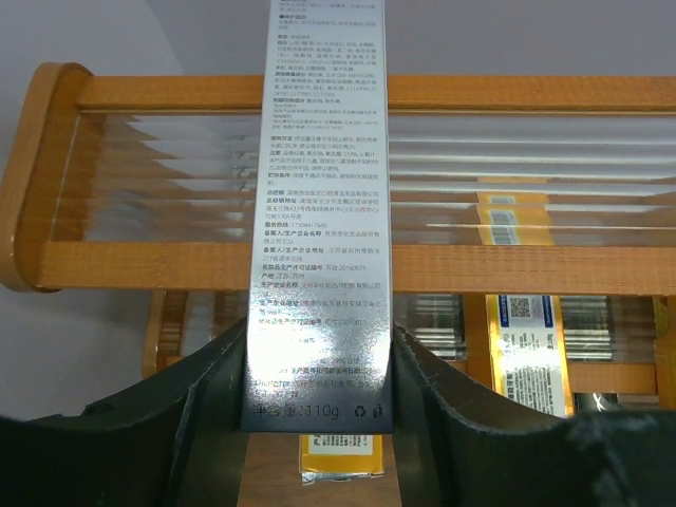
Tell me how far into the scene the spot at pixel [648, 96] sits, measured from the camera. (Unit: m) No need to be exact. Approximately 0.18 m
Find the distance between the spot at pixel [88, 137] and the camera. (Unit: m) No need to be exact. Approximately 0.19 m
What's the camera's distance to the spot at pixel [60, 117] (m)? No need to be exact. Approximately 0.18 m
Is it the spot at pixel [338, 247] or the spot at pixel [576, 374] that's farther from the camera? The spot at pixel [576, 374]
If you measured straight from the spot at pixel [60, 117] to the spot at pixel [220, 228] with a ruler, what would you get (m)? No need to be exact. Approximately 0.09 m
